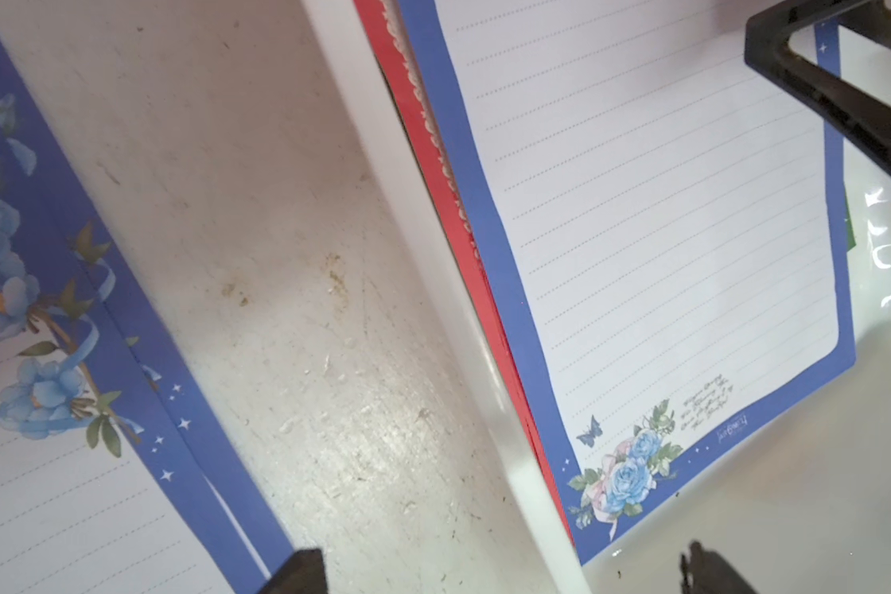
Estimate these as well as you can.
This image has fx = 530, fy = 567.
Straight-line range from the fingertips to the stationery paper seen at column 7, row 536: 0.14 m.
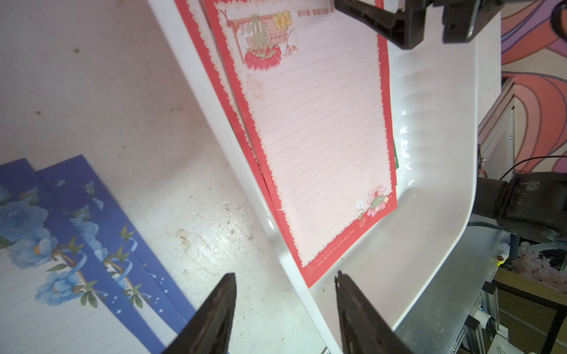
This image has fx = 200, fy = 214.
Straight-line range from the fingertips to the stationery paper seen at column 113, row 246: 0.12 m.
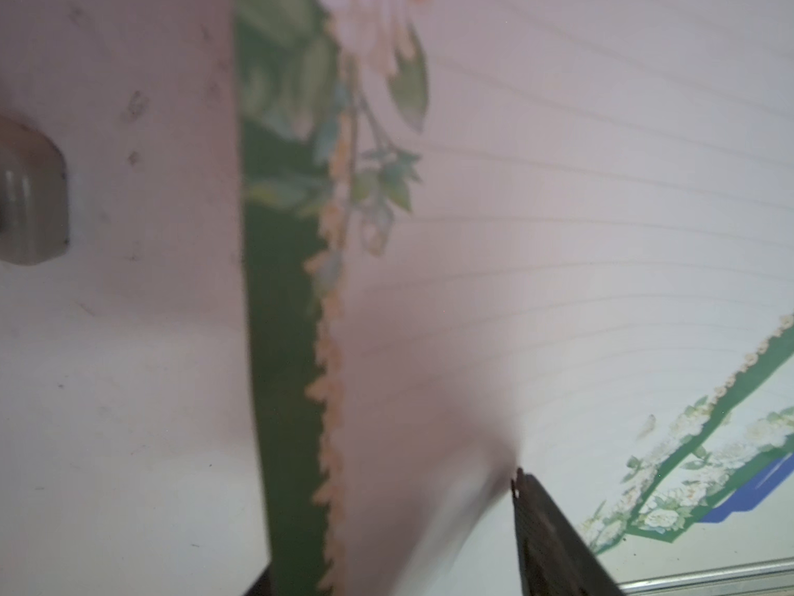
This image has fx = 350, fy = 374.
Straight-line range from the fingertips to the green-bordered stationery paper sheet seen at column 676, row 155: 0.09 m.
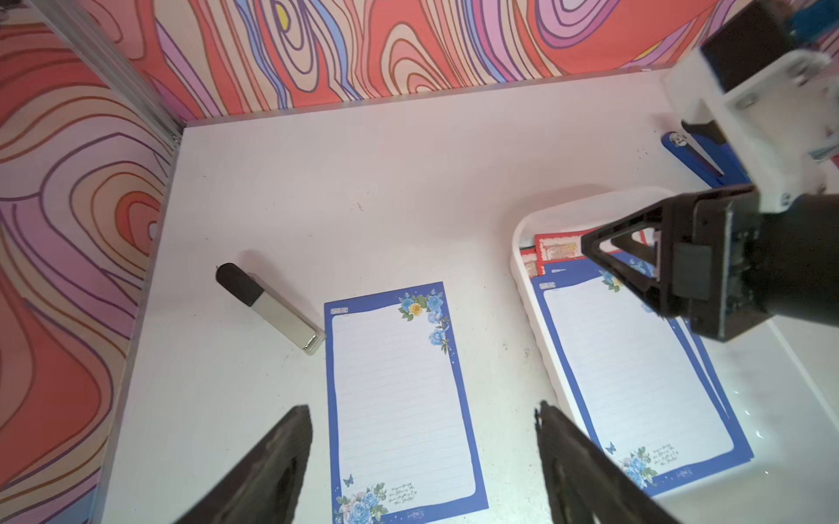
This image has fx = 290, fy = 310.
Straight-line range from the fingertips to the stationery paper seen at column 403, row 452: 0.29 m.
